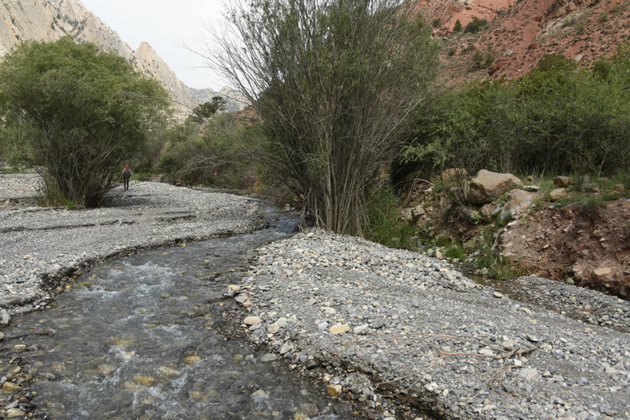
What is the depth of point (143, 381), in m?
3.557
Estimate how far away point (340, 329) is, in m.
4.219
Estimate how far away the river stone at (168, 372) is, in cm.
373.0
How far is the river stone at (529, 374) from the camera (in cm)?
318.4
